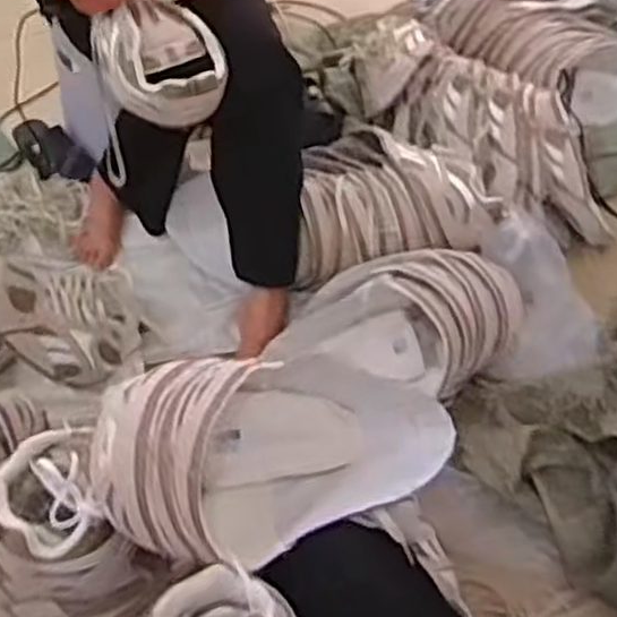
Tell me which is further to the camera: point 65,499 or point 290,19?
point 290,19

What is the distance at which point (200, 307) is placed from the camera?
4.051ft

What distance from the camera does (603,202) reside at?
4.338 ft

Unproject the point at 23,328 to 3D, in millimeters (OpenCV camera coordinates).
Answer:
(-368, 26, 1046)

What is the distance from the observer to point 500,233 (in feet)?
3.831

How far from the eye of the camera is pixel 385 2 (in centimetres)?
171.6

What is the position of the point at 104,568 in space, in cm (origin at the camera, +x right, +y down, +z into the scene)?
(-16.6, 20.9, 68.1)

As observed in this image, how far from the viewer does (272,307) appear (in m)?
1.169

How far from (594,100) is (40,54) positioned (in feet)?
3.167

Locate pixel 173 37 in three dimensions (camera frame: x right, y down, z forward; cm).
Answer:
(-17.6, -35.4, 103.7)

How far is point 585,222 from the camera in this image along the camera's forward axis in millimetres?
1236

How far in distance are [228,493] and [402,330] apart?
488mm

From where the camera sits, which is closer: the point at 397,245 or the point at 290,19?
the point at 397,245

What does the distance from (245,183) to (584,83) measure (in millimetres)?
636

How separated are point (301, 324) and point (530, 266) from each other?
331 mm

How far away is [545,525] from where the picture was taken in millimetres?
1000

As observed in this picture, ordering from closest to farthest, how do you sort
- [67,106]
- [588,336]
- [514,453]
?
1. [514,453]
2. [588,336]
3. [67,106]

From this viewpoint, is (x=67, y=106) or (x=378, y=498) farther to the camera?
(x=67, y=106)

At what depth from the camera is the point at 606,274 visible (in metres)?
1.336

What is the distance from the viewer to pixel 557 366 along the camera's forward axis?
1.106 meters

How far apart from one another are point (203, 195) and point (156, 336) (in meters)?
0.244

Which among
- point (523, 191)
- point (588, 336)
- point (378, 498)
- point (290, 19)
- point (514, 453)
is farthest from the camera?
point (290, 19)

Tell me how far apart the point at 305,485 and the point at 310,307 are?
1.503 ft
